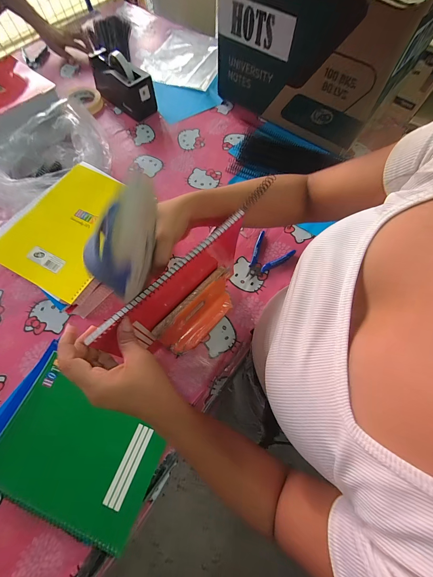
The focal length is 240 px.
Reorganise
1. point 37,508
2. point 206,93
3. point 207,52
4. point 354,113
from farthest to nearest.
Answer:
1. point 207,52
2. point 206,93
3. point 354,113
4. point 37,508

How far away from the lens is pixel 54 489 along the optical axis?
13.97 inches

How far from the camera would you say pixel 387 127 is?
723mm

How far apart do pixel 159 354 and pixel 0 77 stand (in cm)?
82.1

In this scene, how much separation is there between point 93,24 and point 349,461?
142.0 cm

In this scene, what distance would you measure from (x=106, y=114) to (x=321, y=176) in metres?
0.718

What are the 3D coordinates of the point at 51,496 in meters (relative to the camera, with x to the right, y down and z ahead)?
(-0.236, 0.300, 0.351)

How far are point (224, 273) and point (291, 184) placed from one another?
0.164 metres

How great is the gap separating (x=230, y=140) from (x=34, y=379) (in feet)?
2.374

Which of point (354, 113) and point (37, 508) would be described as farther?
point (354, 113)

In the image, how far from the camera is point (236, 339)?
0.469 m

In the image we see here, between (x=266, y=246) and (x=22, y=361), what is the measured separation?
20.98 inches

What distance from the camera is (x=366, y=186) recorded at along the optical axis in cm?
31.3

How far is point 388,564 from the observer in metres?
0.131

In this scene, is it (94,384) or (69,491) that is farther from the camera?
(69,491)

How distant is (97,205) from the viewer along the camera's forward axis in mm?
474

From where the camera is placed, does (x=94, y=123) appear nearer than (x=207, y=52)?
Yes

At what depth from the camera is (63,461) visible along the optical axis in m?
0.377

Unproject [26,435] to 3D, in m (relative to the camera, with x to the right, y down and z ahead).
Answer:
(-0.298, 0.231, 0.383)

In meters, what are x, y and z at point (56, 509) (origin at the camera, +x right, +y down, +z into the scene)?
(-0.226, 0.312, 0.346)

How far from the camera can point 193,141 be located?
0.682 metres

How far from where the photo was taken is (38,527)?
14.16 inches

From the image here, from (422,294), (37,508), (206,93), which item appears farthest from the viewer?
(206,93)
